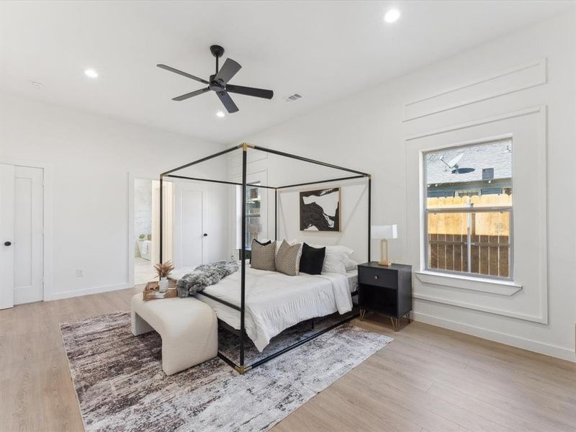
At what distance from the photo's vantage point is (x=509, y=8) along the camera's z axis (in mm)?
2422

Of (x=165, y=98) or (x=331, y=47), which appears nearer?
(x=331, y=47)

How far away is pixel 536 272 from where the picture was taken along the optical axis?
261 cm

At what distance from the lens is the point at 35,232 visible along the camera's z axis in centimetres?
429

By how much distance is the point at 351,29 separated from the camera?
8.80 ft

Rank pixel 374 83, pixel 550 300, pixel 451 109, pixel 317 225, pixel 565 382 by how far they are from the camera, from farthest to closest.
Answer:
1. pixel 317 225
2. pixel 374 83
3. pixel 451 109
4. pixel 550 300
5. pixel 565 382

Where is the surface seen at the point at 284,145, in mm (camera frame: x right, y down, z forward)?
(-75, -1327, 5203)

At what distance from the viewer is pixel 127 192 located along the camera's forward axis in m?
5.12

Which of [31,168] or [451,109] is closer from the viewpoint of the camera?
[451,109]

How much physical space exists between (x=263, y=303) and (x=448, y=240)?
2321 mm

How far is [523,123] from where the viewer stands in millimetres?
2668

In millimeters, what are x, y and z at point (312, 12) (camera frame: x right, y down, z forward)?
(223, -1823, 2467)

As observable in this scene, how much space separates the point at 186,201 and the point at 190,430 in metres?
4.93

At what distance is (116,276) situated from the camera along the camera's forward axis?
5004 mm

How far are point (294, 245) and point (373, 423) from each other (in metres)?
2.20

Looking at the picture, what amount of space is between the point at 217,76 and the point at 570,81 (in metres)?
3.26

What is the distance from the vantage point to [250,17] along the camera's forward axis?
252 centimetres

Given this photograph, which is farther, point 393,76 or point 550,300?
point 393,76

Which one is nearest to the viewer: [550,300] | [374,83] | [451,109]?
[550,300]

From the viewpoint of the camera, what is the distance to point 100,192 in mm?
4848

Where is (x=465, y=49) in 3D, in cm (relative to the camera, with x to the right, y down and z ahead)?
(193, -182, 300)

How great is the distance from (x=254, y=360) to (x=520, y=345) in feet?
8.41

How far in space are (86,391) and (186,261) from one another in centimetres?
406
